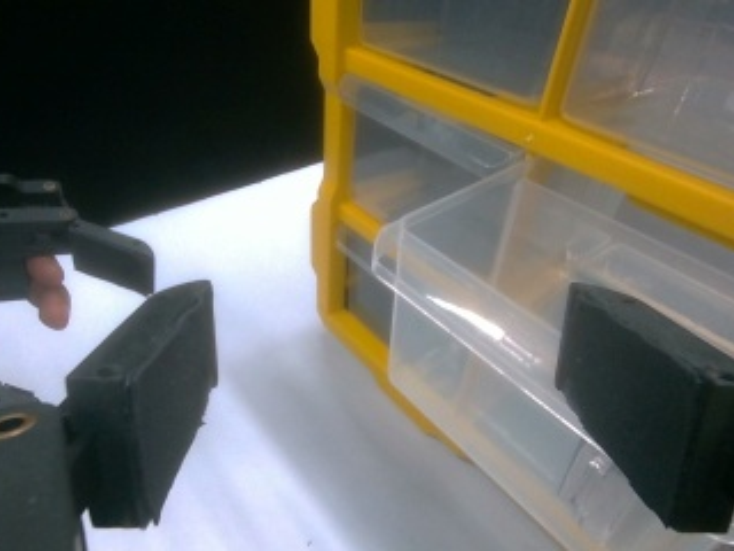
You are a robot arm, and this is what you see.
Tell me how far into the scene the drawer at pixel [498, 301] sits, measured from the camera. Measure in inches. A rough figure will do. about 5 in
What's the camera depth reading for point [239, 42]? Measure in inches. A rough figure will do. about 19 in
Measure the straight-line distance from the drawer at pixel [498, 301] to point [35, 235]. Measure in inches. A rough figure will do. about 7 in
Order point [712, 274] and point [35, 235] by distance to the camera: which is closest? point [712, 274]
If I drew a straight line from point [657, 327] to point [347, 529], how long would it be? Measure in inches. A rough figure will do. about 10 in
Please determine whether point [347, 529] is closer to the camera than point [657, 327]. no
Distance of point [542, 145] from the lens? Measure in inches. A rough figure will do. about 8 in
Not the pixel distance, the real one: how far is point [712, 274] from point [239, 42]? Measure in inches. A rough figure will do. about 18 in
